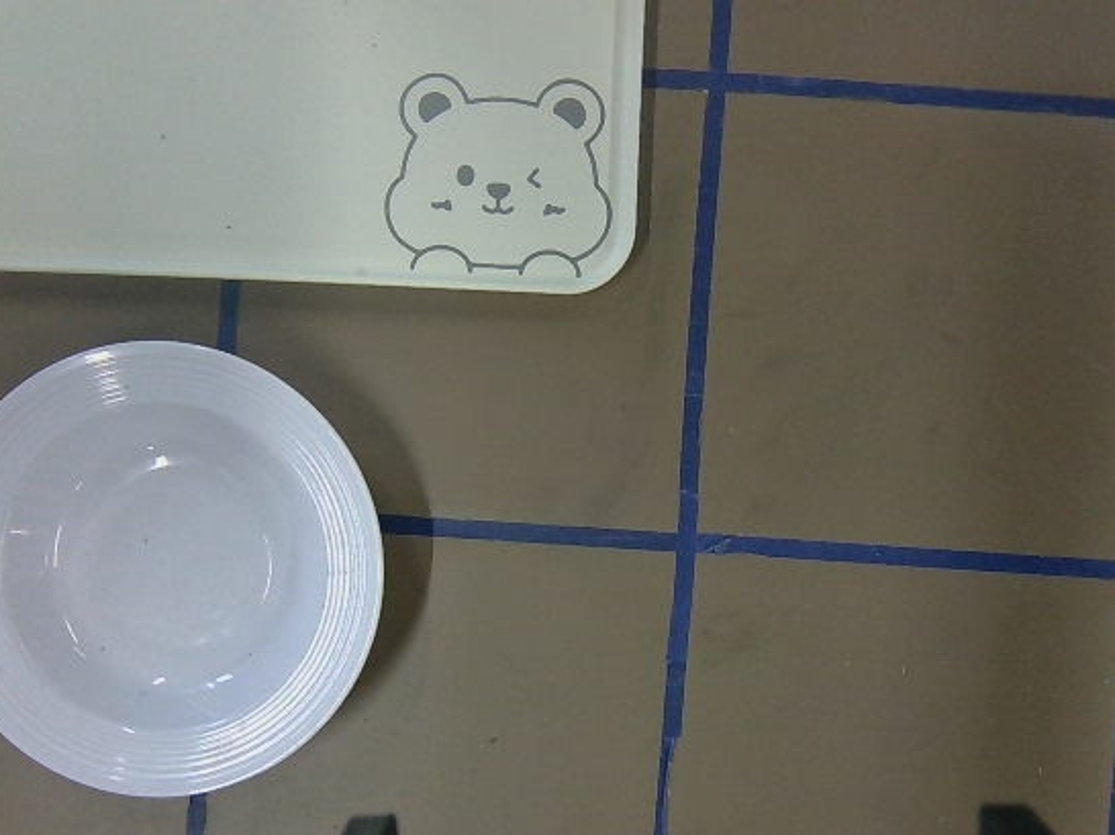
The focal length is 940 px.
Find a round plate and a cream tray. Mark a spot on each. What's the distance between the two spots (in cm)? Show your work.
Round plate: pixel (160, 566), depth: about 49.1 cm
Cream tray: pixel (201, 143), depth: about 48.9 cm
Difference across the image: about 22.1 cm
Depth difference = 49.1 - 48.9 = 0.2 cm
Distance = sqrt(difference across the image^2 + depth difference^2) = sqrt(22.1^2 + 0.2^2) = 22.1 cm
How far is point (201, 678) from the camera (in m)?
0.490
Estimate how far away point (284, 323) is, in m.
0.493
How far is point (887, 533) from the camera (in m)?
0.498
